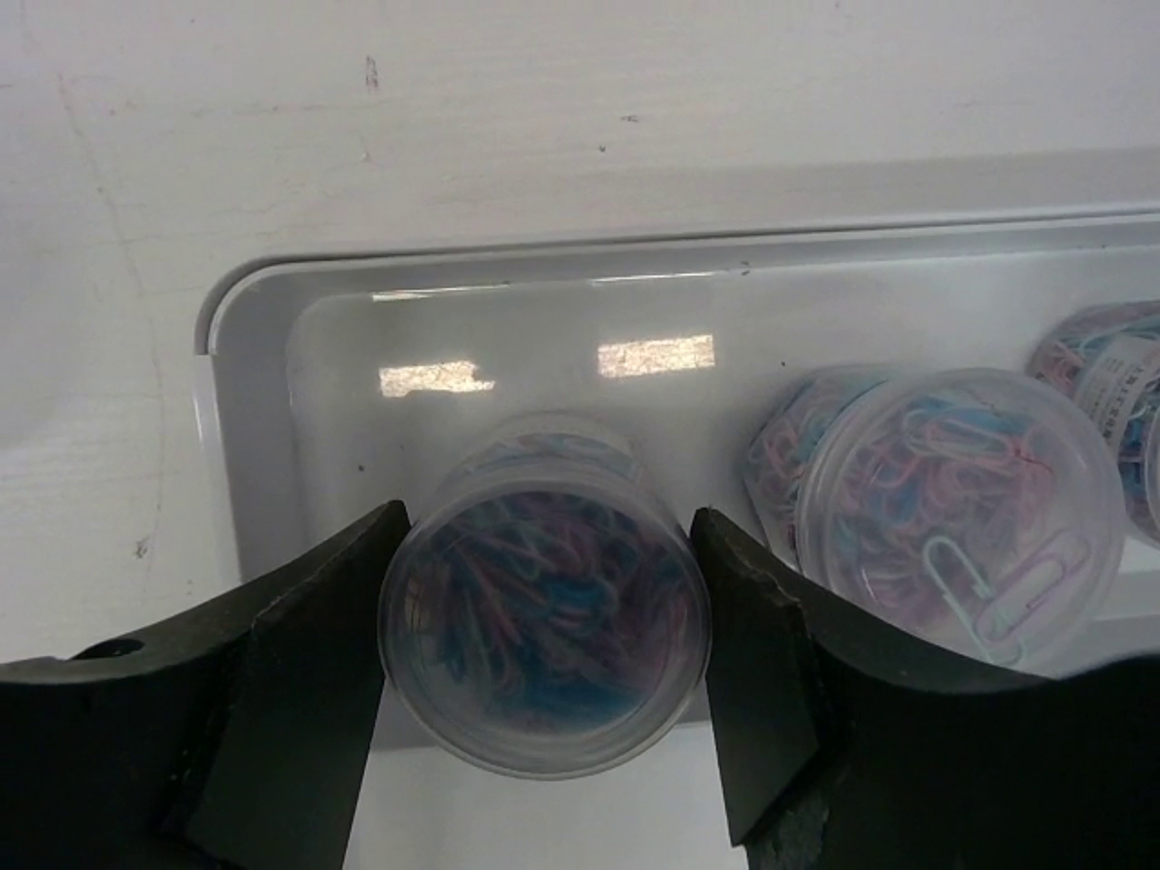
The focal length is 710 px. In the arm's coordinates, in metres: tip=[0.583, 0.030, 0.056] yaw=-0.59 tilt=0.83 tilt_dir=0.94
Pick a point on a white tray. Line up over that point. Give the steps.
White tray: at (352, 376)
Where the gripper would land: (550, 524)
Gap right in the picture ≈ -0.049 m
Gap up in the picture ≈ 0.031 m
Picture right, in the arm's axes = (cos(yaw), sin(yaw)) = (cos(-0.59), sin(-0.59)) = (0.831, -0.556)
Picture up, in the arm's axes = (-sin(yaw), cos(yaw)) = (0.556, 0.831)
Move = gap right × picture right + gap up × picture up = -0.049 × (0.831, -0.556) + 0.031 × (0.556, 0.831) = (-0.023, 0.053) m
Target = tip + move = (0.583, 0.030) + (-0.023, 0.053) = (0.560, 0.083) m
Length of the move = √((-0.023)² + 0.053²) = 0.058 m
Already lined up (within 0.02 m)? 0.058 ≥ 0.02, so no
